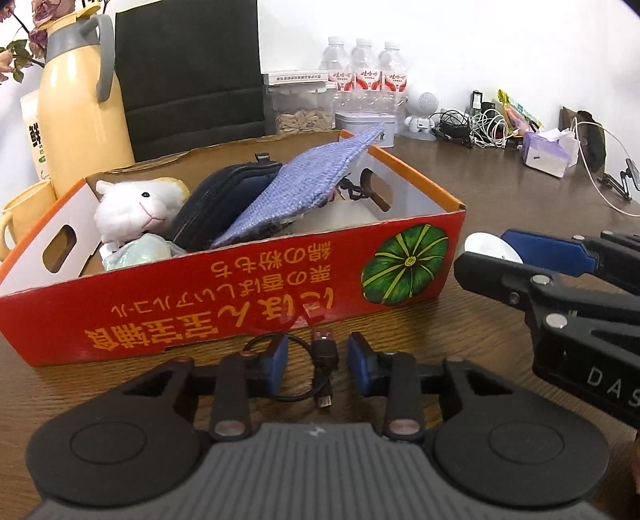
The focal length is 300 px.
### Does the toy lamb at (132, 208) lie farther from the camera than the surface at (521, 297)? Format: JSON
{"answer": true}

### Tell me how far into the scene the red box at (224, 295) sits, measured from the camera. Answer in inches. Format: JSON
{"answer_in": 6}

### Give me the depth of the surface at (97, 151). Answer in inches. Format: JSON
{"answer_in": 11}

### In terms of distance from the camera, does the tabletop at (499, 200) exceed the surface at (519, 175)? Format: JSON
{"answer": false}

